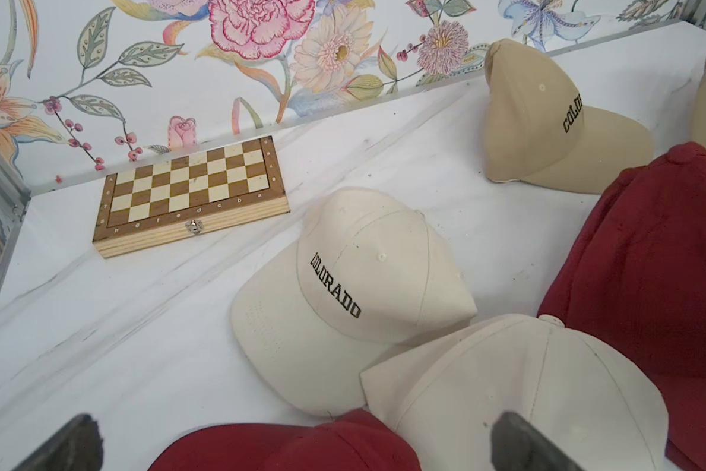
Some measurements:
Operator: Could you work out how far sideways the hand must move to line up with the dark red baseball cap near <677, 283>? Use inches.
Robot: Right 10.9 inches.
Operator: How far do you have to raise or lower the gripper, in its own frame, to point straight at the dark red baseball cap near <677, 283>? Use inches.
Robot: Down 3.4 inches.
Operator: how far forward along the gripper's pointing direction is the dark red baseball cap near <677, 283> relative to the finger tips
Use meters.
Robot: 0.174 meters.
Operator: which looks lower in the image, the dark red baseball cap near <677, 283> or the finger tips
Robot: The finger tips.
